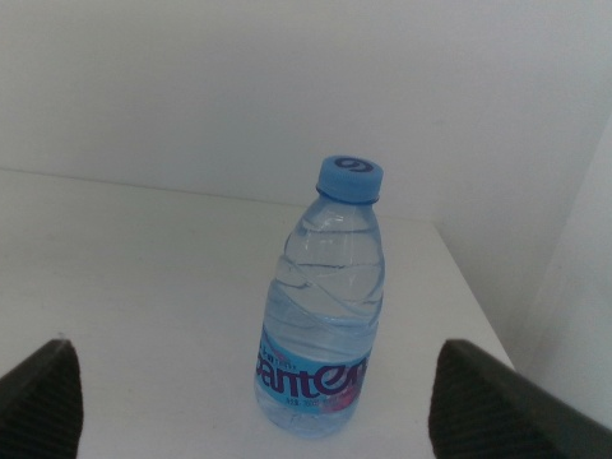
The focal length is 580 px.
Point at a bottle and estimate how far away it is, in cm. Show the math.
Pixel: (324, 297)
Opposite edges: (271, 285), (381, 307)
Span in the image = √((381 - 271)² + (307 - 285)²) = 112 px
True span ≈ 6.1 cm
Distance = focal length × true span / span in the image = 580 × 6.1 / 112 = 31.6 cm
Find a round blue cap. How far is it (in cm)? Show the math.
Pixel: (349, 179)
Opposite edges: (321, 173), (379, 186)
Span in the image = √((379 - 321)² + (186 - 173)²) = 59 px
True span ≈ 2.9 cm
Distance = focal length × true span / span in the image = 580 × 2.9 / 59 = 28.5 cm
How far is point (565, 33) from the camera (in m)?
0.55
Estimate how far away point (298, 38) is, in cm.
57.4
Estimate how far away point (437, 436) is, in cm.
11.6
